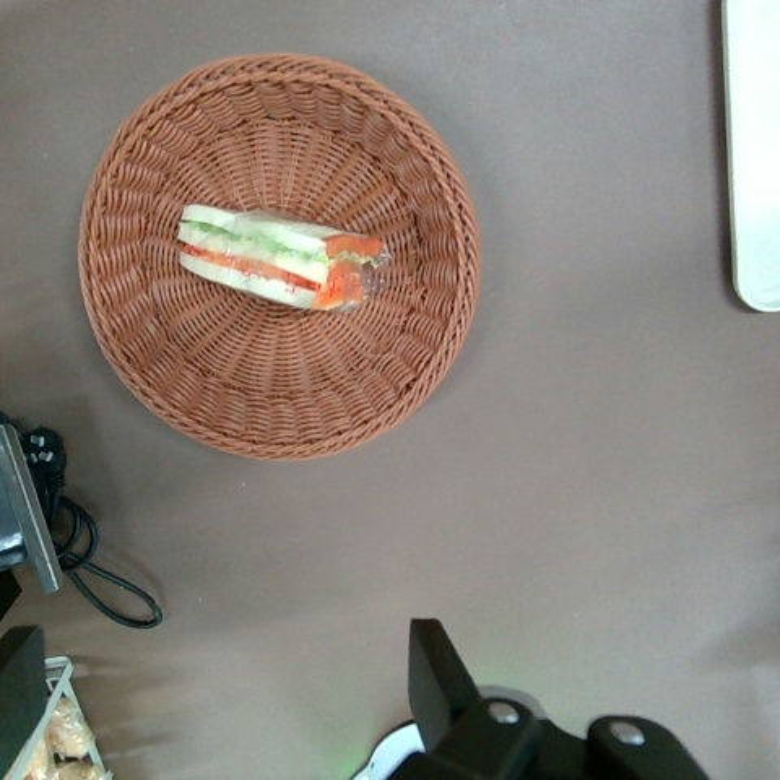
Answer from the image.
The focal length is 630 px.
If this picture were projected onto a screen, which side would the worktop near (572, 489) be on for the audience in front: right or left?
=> Right
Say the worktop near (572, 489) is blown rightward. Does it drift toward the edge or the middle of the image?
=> The edge
